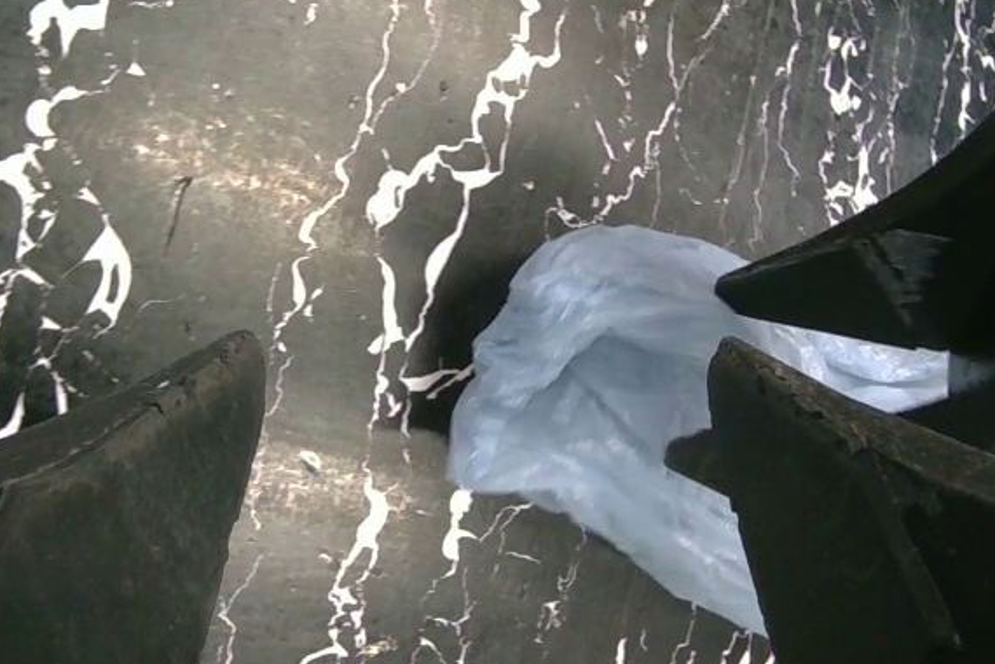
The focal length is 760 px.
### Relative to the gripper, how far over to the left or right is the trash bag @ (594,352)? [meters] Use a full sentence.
Measured left/right from the fingertips, the trash bag @ (594,352) sits 0.035 m to the right.

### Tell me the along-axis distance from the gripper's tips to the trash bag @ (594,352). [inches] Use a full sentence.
Measured along the approach axis, the fingertips are short of the trash bag @ (594,352) by 2.2 in.

